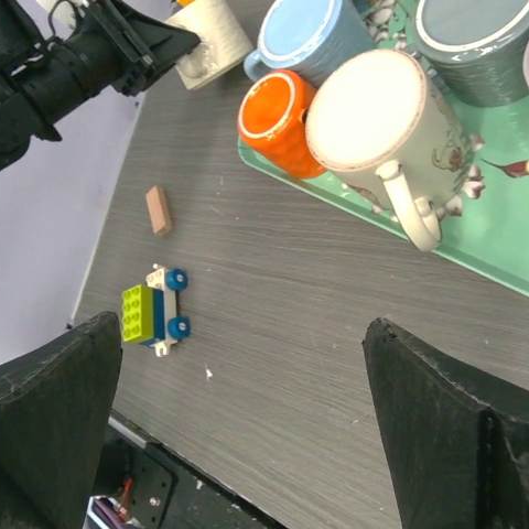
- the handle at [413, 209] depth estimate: 34 cm
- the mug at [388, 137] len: 14 cm
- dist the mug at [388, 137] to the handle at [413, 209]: 6 cm
